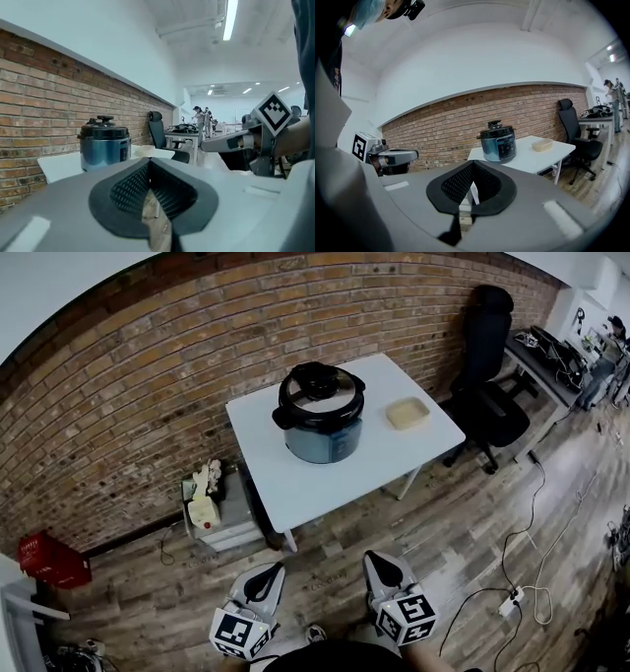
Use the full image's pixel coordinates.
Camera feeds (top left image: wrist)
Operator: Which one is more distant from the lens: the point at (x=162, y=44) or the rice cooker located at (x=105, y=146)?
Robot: The point at (x=162, y=44).
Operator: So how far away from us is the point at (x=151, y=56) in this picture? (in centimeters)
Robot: ~148.8 centimeters.
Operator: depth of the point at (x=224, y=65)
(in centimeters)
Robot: ~273.8 centimeters.
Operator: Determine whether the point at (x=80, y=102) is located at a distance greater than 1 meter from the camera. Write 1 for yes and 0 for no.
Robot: 0
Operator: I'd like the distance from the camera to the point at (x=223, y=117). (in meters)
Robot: ~5.346 meters.
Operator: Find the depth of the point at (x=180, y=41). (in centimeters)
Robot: ~234.8 centimeters.
